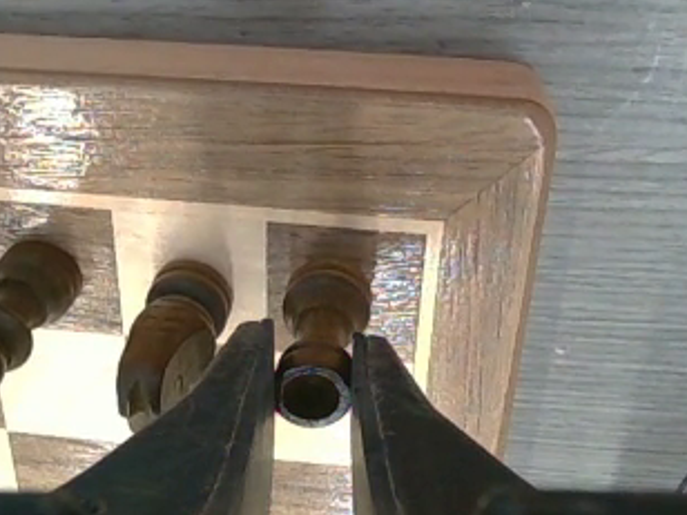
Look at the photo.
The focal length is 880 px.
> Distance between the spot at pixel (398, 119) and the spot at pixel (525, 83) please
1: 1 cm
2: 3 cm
2: 3 cm
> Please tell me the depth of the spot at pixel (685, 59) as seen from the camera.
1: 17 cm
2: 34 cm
1: 17 cm
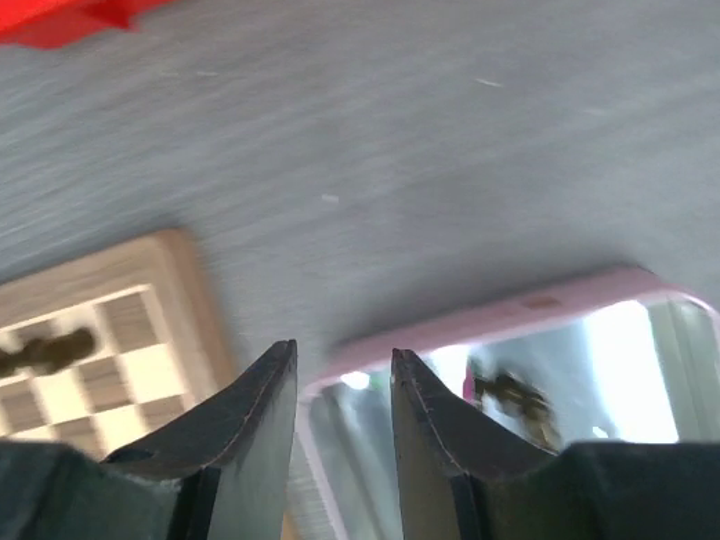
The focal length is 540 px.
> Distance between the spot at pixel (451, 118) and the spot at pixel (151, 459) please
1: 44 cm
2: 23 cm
2: 23 cm
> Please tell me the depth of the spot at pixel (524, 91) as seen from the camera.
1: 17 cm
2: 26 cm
2: 26 cm
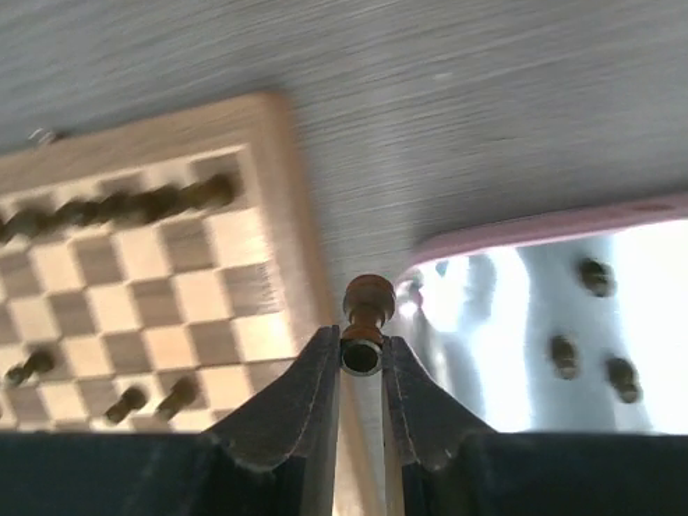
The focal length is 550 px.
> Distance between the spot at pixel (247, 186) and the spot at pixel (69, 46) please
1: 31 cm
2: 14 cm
2: 14 cm
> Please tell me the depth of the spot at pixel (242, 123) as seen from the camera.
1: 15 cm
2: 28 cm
2: 28 cm
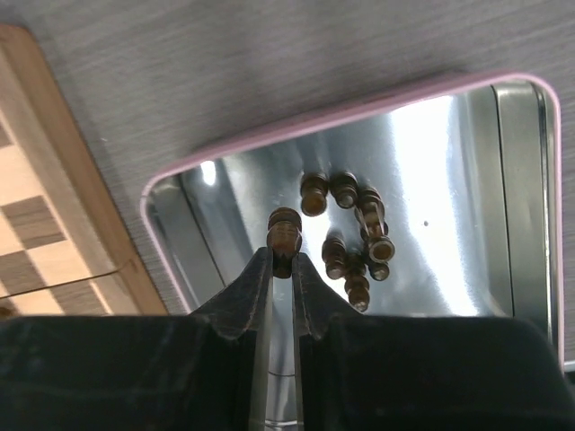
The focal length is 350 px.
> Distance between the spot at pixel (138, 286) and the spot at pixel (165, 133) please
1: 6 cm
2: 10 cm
2: 10 cm
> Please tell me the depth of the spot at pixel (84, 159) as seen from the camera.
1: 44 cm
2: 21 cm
2: 21 cm
